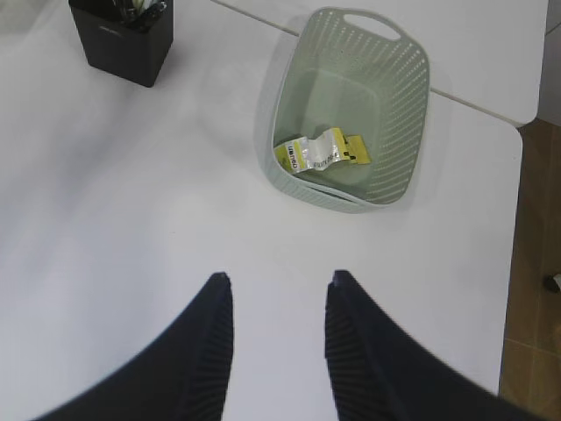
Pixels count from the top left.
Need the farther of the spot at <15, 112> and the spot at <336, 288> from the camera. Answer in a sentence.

Comparing the spot at <15, 112> with the spot at <336, 288>, the object at greater depth is the spot at <15, 112>.

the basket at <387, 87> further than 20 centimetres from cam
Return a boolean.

True

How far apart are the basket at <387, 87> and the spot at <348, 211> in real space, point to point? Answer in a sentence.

Measured in 3D, the distance from the basket at <387, 87> to the spot at <348, 211> is 17.1 centimetres.

